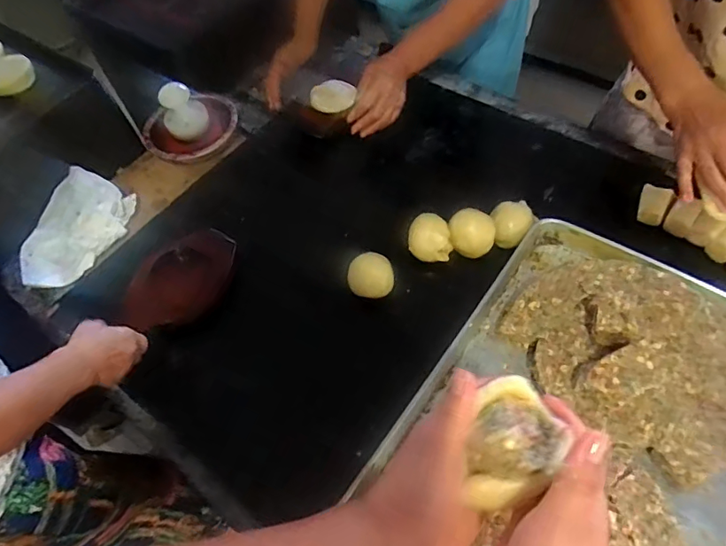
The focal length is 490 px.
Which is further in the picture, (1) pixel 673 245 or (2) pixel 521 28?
(2) pixel 521 28

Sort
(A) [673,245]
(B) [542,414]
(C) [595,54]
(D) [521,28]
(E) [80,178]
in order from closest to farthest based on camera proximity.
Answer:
(B) [542,414] < (A) [673,245] < (E) [80,178] < (D) [521,28] < (C) [595,54]

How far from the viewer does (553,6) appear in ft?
6.482

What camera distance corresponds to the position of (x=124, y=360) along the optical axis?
68.1cm

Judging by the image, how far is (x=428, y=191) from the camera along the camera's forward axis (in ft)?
3.108

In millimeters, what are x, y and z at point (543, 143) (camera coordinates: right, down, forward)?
(340, -245, 928)

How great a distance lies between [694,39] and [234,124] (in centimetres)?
80.3

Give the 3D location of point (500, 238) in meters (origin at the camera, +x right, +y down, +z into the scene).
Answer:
(0.224, -0.055, 0.800)

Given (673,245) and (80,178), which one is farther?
(80,178)

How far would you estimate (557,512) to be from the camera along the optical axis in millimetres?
275

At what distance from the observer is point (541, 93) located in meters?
2.339

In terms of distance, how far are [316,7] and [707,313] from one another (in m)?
0.833

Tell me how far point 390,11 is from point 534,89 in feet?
5.334

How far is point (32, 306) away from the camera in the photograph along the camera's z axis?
854 millimetres

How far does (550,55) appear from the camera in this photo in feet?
7.043

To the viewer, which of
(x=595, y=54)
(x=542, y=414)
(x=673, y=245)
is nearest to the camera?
(x=542, y=414)

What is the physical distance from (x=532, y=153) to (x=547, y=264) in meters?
0.258

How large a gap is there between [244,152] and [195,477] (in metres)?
0.601

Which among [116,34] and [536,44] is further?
[536,44]

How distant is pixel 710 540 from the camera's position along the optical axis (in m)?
0.567

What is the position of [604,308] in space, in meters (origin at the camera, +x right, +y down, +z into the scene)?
(0.314, 0.047, 0.640)

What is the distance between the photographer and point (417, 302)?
807 millimetres

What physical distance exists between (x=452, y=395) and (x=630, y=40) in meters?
0.615
